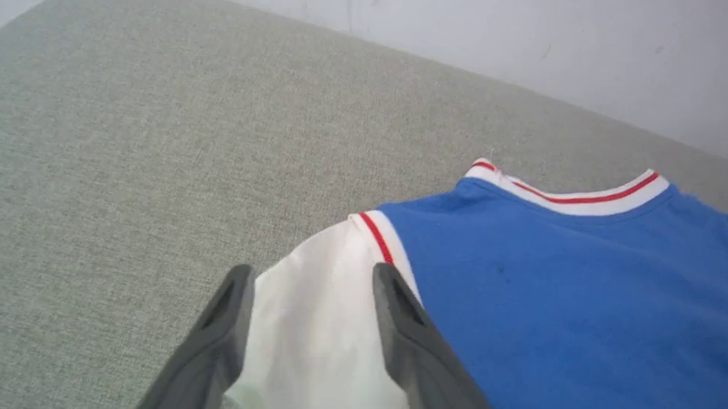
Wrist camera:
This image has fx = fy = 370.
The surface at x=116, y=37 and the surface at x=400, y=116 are 23.8 cm apart.
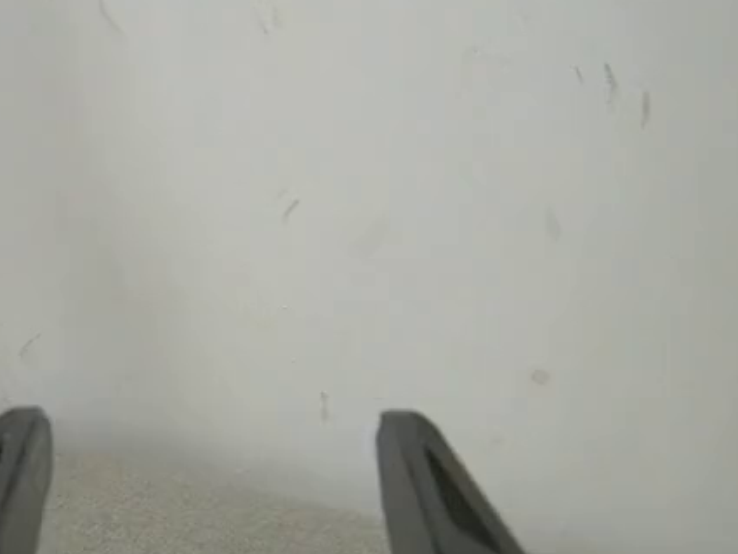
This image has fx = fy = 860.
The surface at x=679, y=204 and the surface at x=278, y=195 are 20.7 cm apart.
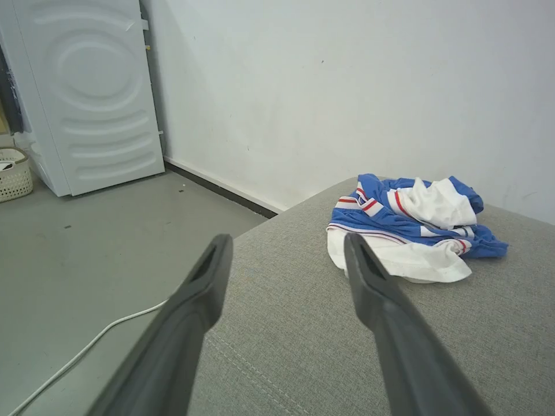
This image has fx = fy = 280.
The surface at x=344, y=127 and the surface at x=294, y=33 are 29.8 cm apart.
